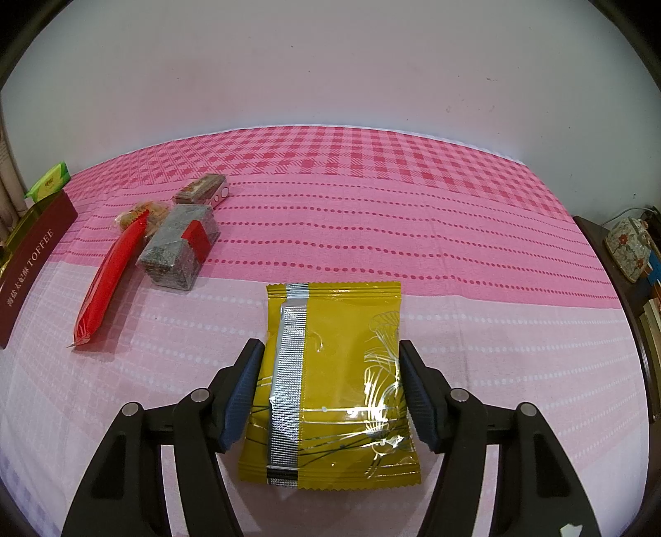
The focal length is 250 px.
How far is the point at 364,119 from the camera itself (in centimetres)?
32.4

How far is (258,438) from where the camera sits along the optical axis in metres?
0.080

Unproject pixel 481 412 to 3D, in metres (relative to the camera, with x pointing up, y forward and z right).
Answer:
(-0.041, 0.061, 0.048)

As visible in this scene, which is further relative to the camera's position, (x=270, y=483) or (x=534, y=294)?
(x=534, y=294)

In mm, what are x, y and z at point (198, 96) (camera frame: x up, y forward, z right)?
(297, 293, -211)

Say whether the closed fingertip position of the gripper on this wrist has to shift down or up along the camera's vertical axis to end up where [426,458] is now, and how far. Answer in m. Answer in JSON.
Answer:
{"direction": "down", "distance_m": 0.045}

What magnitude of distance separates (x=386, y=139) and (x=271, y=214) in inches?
8.49

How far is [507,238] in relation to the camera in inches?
7.11

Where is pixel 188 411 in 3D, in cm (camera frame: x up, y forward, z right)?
(-4.1, 6.3, -4.4)

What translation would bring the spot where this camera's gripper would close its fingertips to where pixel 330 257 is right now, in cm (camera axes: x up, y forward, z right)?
(5.1, 3.3, 0.0)

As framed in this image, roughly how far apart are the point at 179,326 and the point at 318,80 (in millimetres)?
354

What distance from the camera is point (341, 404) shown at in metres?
0.088

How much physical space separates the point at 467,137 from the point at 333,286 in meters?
0.367

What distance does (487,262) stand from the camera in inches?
6.41

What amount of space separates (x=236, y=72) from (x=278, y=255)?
1.083 feet

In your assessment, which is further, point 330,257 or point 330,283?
point 330,257

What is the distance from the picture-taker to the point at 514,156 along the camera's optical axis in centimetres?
31.6

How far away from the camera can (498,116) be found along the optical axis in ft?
0.898

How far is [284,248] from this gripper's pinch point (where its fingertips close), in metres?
0.076

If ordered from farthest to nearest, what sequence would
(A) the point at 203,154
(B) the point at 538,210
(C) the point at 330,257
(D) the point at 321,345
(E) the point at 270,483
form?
(A) the point at 203,154 → (B) the point at 538,210 → (C) the point at 330,257 → (D) the point at 321,345 → (E) the point at 270,483

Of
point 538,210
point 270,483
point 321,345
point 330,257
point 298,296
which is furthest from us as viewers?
point 538,210

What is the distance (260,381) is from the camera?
0.308 feet

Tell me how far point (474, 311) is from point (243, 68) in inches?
16.38

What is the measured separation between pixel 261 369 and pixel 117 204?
29.3cm

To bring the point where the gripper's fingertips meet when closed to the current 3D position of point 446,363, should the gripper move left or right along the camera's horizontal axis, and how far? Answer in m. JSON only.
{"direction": "right", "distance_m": 0.060}

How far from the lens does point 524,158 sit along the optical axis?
0.311 metres

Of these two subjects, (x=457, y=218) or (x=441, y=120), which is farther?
(x=441, y=120)
